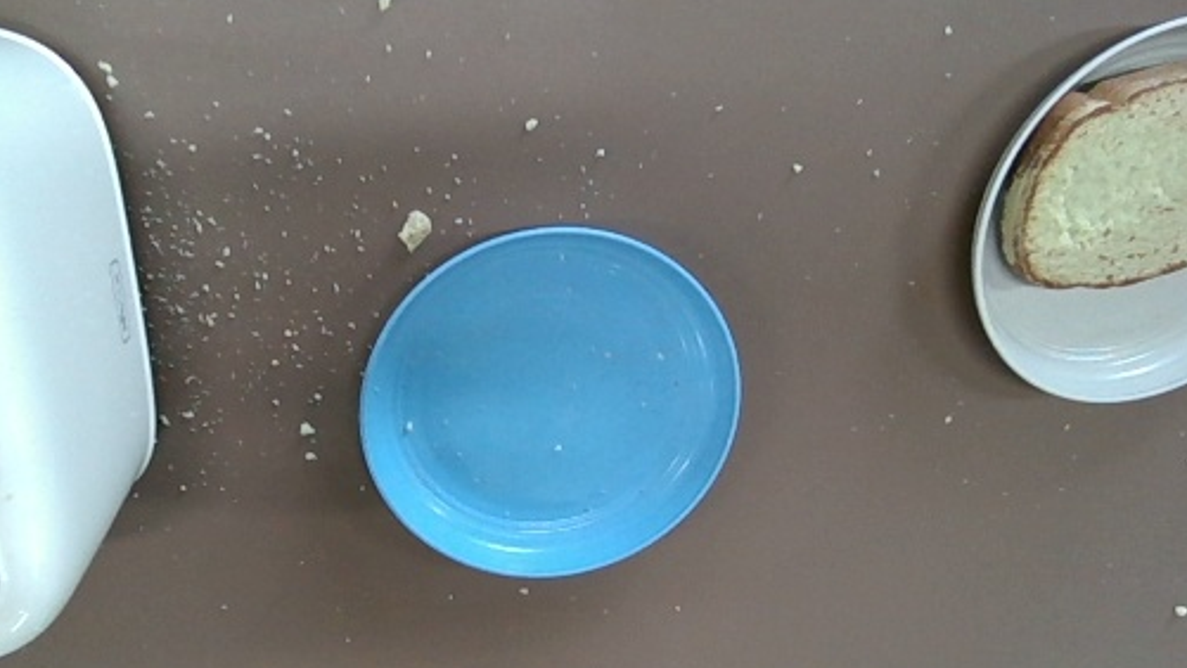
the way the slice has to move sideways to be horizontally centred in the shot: left.
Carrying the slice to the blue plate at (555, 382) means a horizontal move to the left in the frame.
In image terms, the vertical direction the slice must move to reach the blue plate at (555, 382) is down.
